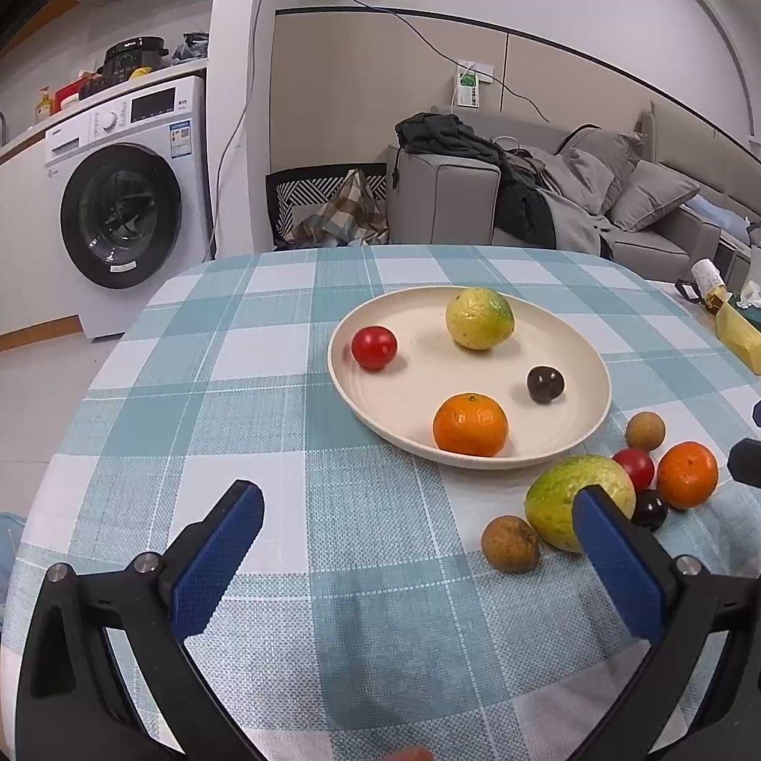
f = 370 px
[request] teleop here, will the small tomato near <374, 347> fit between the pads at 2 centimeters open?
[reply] Nope.
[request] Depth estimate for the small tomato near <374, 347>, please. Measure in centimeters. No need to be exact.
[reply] It's about 24 centimeters away.
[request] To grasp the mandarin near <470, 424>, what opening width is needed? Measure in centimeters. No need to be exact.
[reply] I'd say 4 centimeters.
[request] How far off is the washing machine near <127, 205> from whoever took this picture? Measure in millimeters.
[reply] It's about 956 millimeters away.
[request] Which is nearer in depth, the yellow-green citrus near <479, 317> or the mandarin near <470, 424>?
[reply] The mandarin is closer to the camera.
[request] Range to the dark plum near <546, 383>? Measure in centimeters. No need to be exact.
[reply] I'd estimate 24 centimeters.
